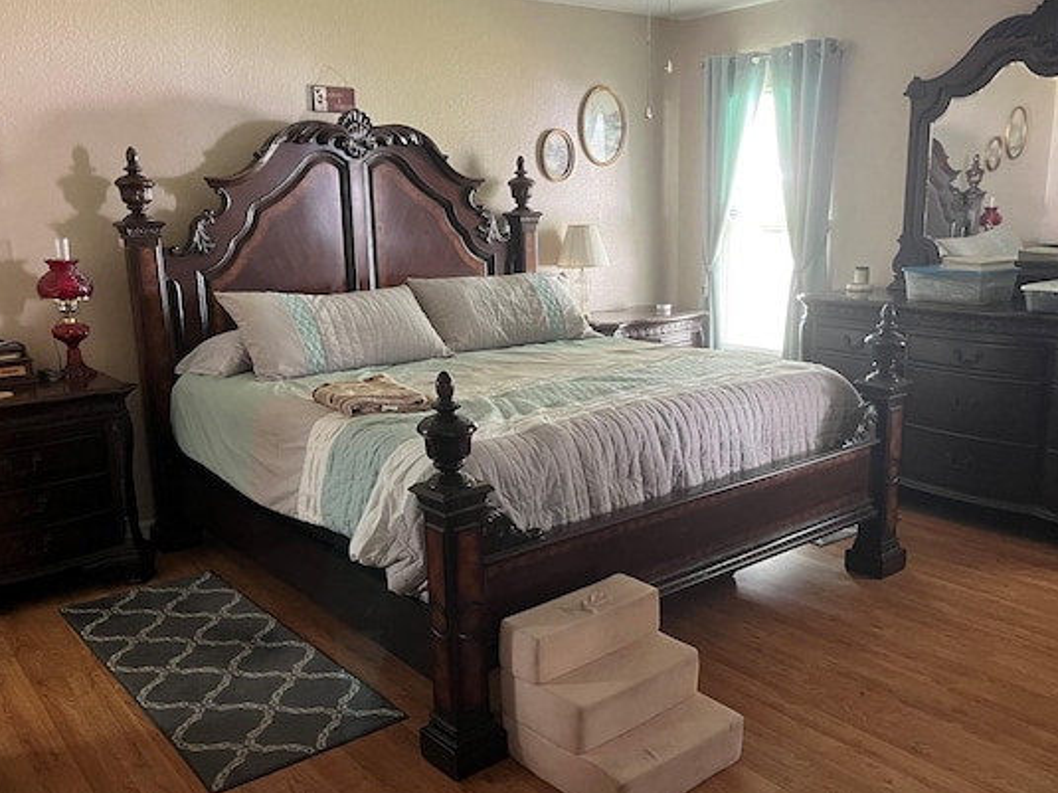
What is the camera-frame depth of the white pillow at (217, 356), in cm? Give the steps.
Edges: (175, 371), (247, 350)
True span parallel to the image plane ≈ 30.1 cm
Apparent span = √((247 - 175)² + (371 - 350)²) = 75 px
Focal length ≈ 940 px
Depth = focal length × true span / apparent span = 940 × 30.1 / 75 = 377.3 cm
